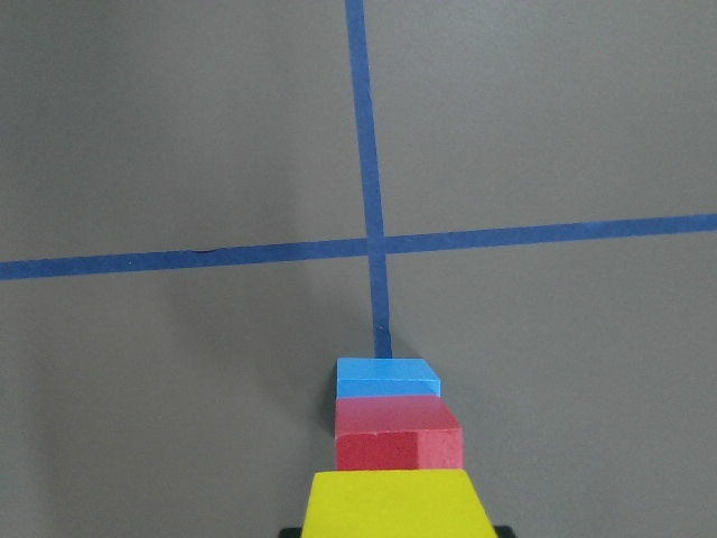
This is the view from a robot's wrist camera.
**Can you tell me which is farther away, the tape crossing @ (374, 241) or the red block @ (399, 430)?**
The tape crossing

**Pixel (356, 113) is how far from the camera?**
293mm

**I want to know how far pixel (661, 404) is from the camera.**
309mm

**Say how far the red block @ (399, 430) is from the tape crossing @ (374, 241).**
122mm

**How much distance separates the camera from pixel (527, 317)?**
303mm

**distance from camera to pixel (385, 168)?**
295mm

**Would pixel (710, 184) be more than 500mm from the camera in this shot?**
Nope

